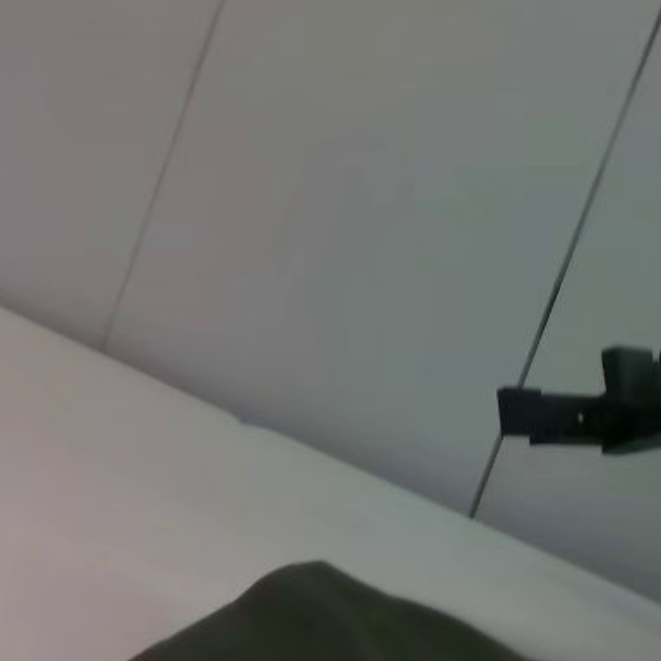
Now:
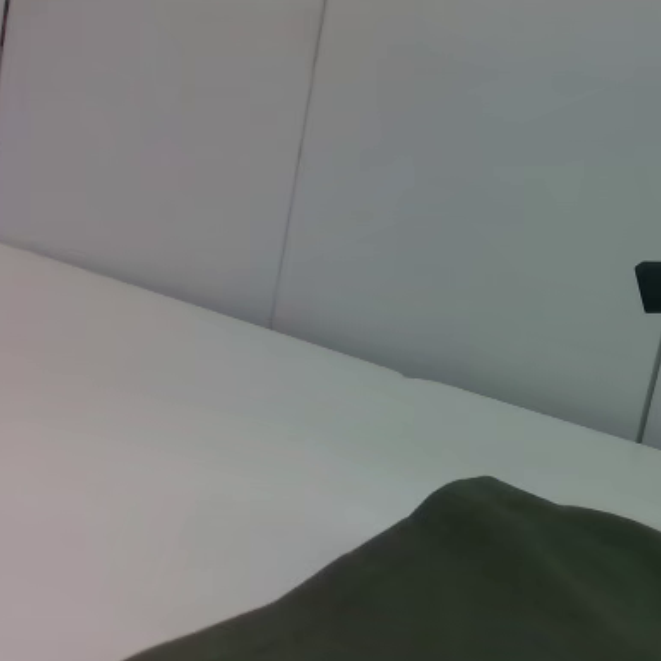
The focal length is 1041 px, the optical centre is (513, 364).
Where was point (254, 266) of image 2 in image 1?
[94, 287]
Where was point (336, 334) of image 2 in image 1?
[174, 370]
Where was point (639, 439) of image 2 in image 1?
[474, 511]
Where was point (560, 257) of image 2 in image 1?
[417, 325]
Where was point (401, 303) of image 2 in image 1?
[248, 348]
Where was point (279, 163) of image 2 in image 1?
[138, 186]
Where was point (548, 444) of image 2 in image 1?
[383, 515]
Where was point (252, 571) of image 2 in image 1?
[57, 644]
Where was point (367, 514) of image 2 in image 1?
[187, 584]
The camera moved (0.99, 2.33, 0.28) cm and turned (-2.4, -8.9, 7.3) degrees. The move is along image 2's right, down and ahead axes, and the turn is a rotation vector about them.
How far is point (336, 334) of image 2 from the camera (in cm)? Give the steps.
Same point in image 1: (174, 370)
Lens distortion: small
With the camera's turn undone = (174, 370) rotated by (2.4, 8.9, -7.3) degrees = (346, 358)
Parallax in y = 358 - 334 = 24 px
Pixels from centre = 358 - 364 = -6 px
Depth = (focal length * move down - pixels from centre * move ahead) / parallax = (1041 * 2.33 - (-6) * 0.28) / 24 = (2425.53 - (-1.68)) / 24 = 2427.21 / 24 = 101.1 cm
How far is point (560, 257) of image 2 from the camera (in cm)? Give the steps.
Same point in image 1: (417, 325)
Lens distortion: small
With the camera's turn undone = (417, 325) rotated by (2.4, 8.9, -7.3) degrees = (572, 284)
Parallax in y = 284 - 257 = 27 px
Pixels from centre = 284 - 364 = -80 px
Depth = (focal length * move down - pixels from centre * move ahead) / parallax = (1041 * 2.33 - (-80) * 0.28) / 27 = (2425.53 - (-22.4)) / 27 = 2447.93 / 27 = 90.7 cm
